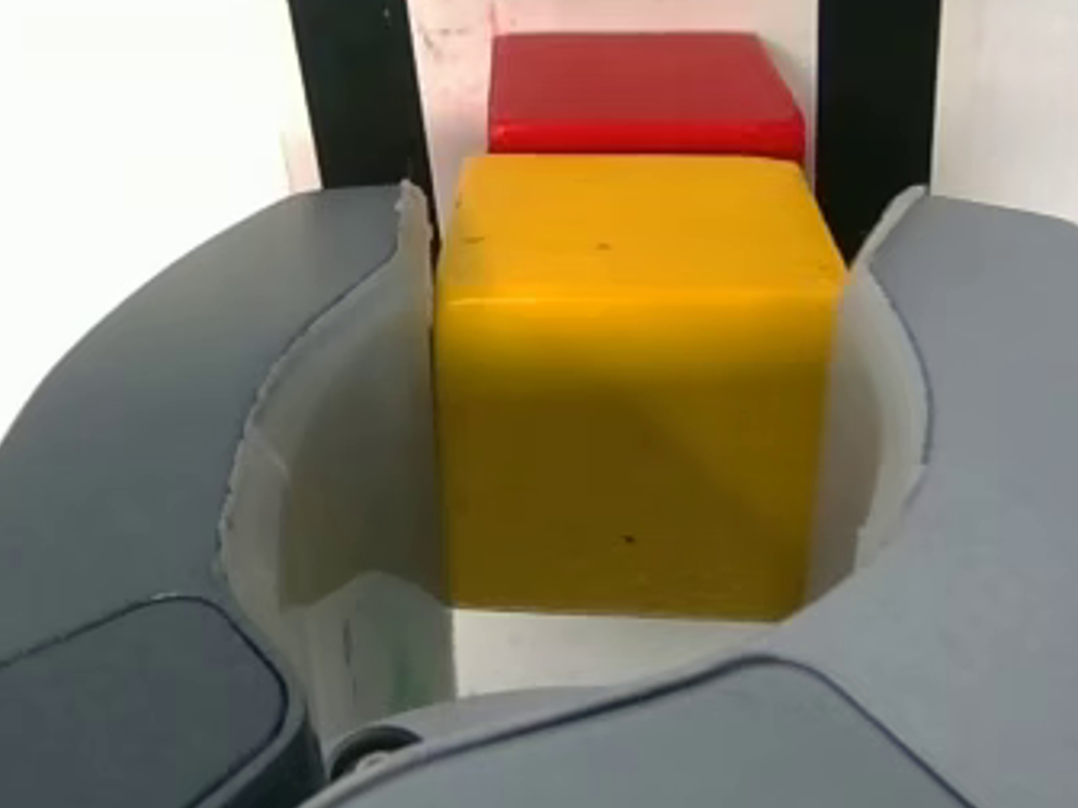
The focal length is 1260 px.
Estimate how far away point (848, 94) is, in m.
0.194
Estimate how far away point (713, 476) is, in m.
0.119
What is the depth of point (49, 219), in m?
0.211
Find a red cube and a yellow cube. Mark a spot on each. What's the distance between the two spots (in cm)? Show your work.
Red cube: at (649, 88), depth ≈ 16.6 cm
Yellow cube: at (627, 383), depth ≈ 11.5 cm
Offset in the image plane ≈ 3.8 cm
Depth offset = 16.6 - 11.5 = 5.1 cm
Straight-line distance = √(offset in the image plane² + depth offset²) = √(3.8² + 5.1²) = 6.4 cm
